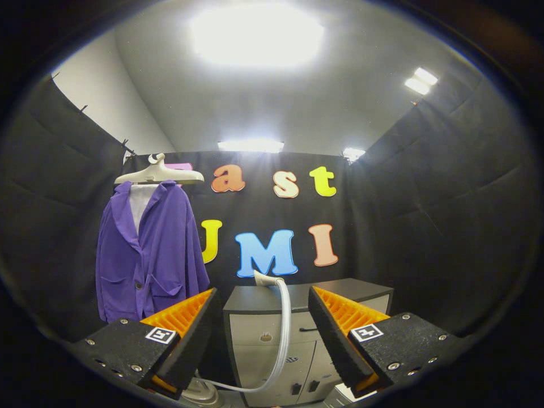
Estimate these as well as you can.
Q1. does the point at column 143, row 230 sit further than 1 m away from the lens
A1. no

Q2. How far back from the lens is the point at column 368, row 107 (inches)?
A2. about 89.1 in

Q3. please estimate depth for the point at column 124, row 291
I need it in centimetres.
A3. about 36.3 cm

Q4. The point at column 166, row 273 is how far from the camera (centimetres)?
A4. about 42.7 cm

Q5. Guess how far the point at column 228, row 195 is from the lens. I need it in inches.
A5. about 46.9 in

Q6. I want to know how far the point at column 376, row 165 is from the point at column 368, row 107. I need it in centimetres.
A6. about 216.7 cm

